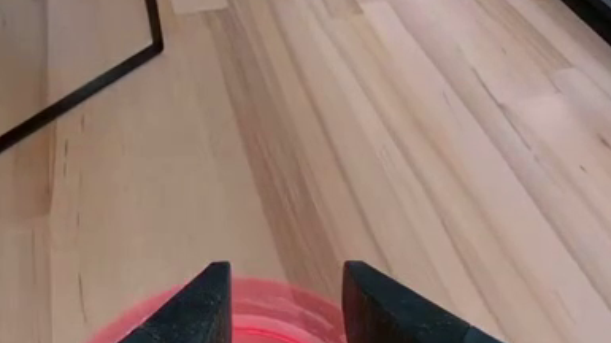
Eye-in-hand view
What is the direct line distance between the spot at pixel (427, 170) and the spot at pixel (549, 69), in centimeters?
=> ~13.7cm.
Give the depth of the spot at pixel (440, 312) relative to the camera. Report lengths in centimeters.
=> ~8.3cm.
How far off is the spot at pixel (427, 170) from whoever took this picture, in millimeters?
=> ~302mm.
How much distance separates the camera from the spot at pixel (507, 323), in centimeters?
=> ~24.6cm.
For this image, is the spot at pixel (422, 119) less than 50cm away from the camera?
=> Yes.
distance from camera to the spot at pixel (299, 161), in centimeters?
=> ~29.7cm.
